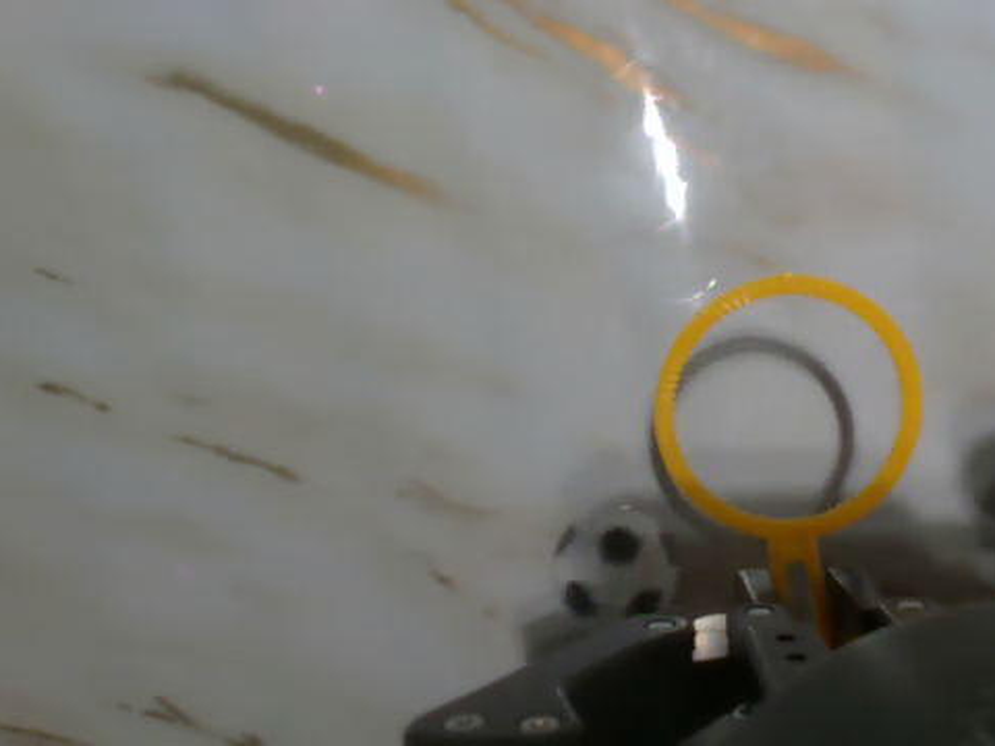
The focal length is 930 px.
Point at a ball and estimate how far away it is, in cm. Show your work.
Location: (614, 558)
Endpoints: (554, 570), (677, 558)
Size in the image = √((677 − 554)² + (570 − 558)²) = 124 px
Physical size ≈ 3.4 cm
Distance from the camera = focal length × physical size ÷ size in the image = 930 × 3.4 ÷ 124 = 25.5 cm
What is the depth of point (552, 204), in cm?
27.6
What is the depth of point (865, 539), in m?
0.281
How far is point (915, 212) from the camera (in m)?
0.276
